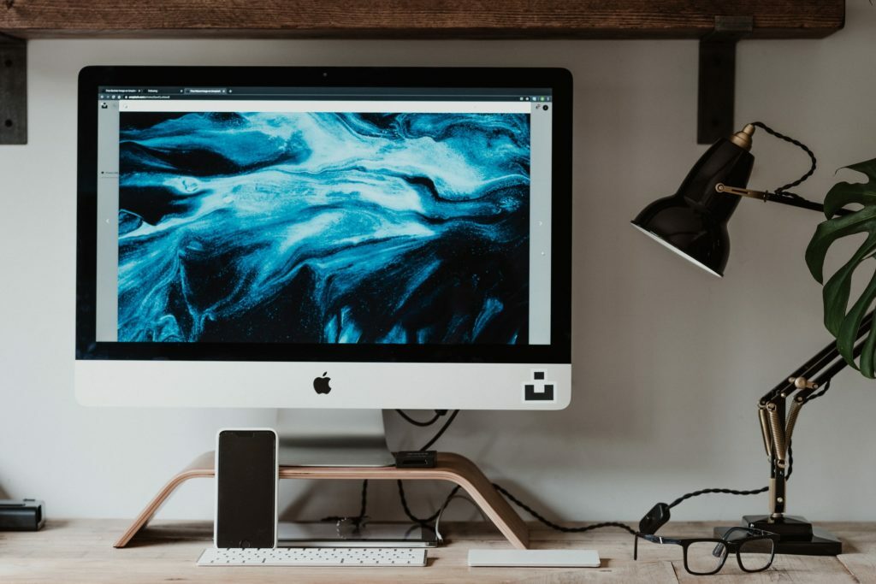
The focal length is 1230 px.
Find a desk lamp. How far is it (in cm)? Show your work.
Pixel: (713, 251)
Opposite edges: (708, 150), (813, 552)
Size in the image = √((813 - 708)² + (552 - 150)²) = 415 px
Physical size ≈ 52.2 cm
Depth = focal length × physical size / size in the image = 1230 × 52.2 / 415 = 154.7 cm
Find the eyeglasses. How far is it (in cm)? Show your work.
Pixel: (720, 548)
Opposite edges: (632, 548), (774, 550)
Size in the image = √((774 - 632)² + (550 - 548)²) = 142 px
Physical size ≈ 17.7 cm
Depth = focal length × physical size / size in the image = 1230 × 17.7 / 142 = 153.3 cm
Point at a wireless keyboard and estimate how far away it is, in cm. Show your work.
Pixel: (314, 556)
Opposite edges: (198, 559), (424, 556)
Size in the image = √((424 - 198)² + (559 - 556)²) = 226 px
Physical size ≈ 27.9 cm
Depth = focal length × physical size / size in the image = 1230 × 27.9 / 226 = 151.8 cm
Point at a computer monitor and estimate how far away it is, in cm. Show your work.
Pixel: (324, 238)
Opposite edges: (79, 234), (570, 242)
Size in the image = √((570 - 79)² + (242 - 234)²) = 491 px
Physical size ≈ 62.6 cm
Depth = focal length × physical size / size in the image = 1230 × 62.6 / 491 = 156.8 cm
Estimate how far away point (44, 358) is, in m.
1.75
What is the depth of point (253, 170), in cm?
157.5
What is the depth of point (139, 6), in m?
1.60
